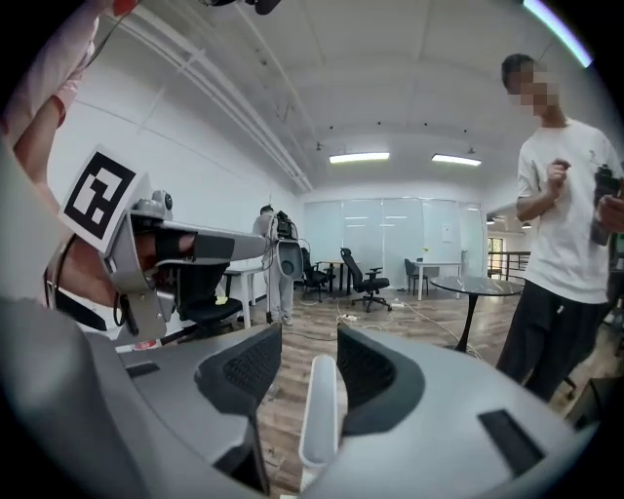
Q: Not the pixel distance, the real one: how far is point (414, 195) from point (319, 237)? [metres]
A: Point (414, 195) and point (319, 237) sit about 2.81 m from each other.
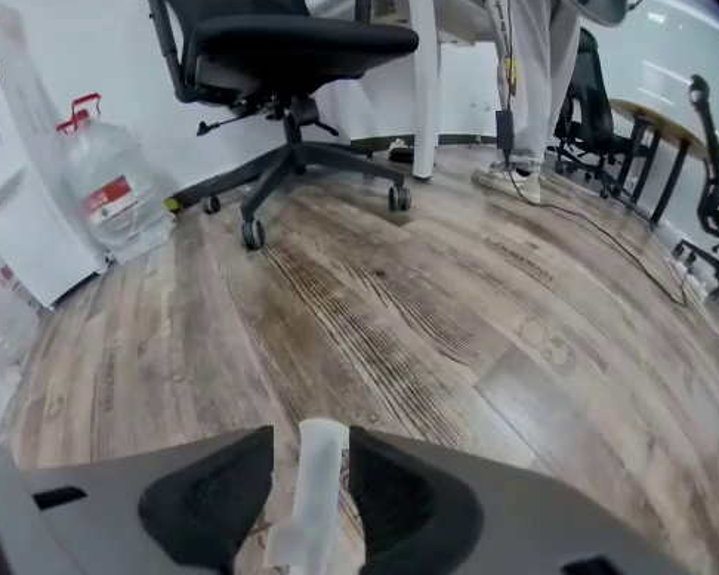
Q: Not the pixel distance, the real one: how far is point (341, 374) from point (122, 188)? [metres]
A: Point (341, 374) and point (122, 188) sit about 0.79 m from each other.
